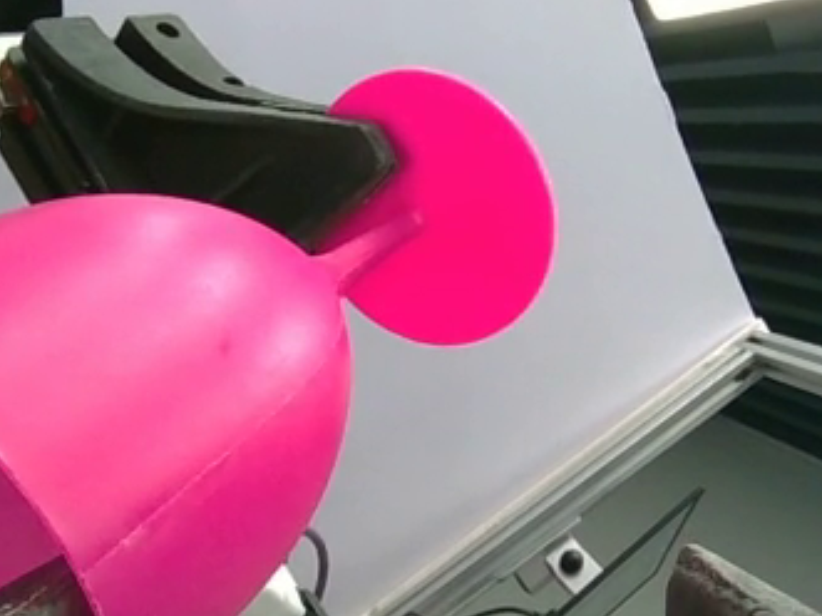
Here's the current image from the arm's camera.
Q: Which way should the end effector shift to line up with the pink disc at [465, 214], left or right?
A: right
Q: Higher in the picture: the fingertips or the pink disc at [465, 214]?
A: the pink disc at [465, 214]
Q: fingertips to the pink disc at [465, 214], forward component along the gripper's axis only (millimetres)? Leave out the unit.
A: 121
